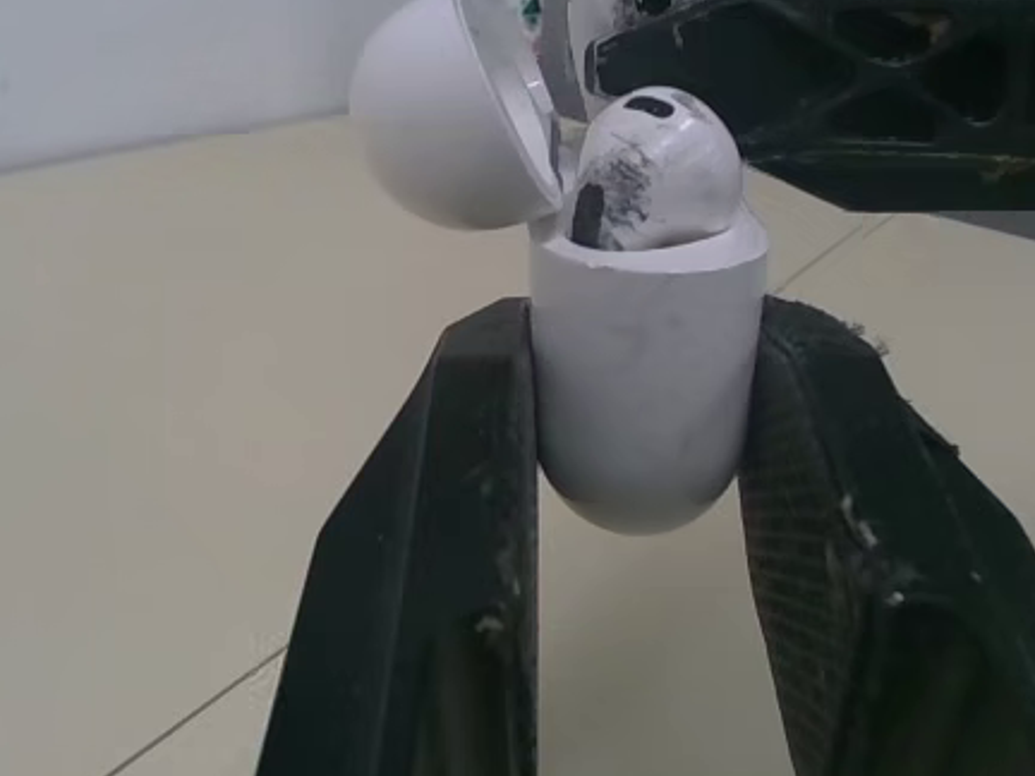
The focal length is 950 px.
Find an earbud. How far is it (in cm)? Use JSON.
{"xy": [660, 164], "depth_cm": 7.4}
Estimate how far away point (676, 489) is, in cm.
8.0
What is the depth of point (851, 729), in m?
0.063
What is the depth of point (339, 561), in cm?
6.3
